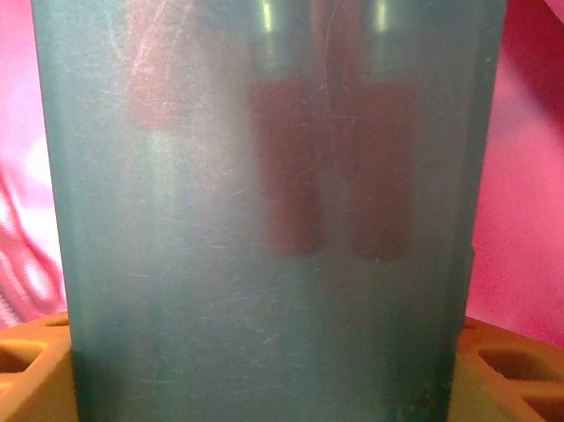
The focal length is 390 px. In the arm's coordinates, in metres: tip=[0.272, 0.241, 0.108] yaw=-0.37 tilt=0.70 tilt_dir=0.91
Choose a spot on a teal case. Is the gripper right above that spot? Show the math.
Teal case: pixel (260, 197)
Where the gripper would land: (260, 323)
Offset right in the picture ≈ -0.009 m
Offset up in the picture ≈ 0.024 m
Picture right, in the arm's axes = (cos(yaw), sin(yaw)) = (cos(-0.37), sin(-0.37)) = (0.932, -0.362)
Picture up, in the arm's axes = (-sin(yaw), cos(yaw)) = (0.362, 0.932)
Move = offset right * picture right + offset up * picture up = -0.009 * (0.932, -0.362) + 0.024 * (0.362, 0.932) = (0.000, 0.026) m
New position = tip + move = (0.272, 0.241) + (0.000, 0.026) = (0.272, 0.267) m
Distance to move = sqrt(0.000^2 + 0.026^2) = 0.026 m
Lined up (within 0.02 m)? 0.026 >= 0.02, so no
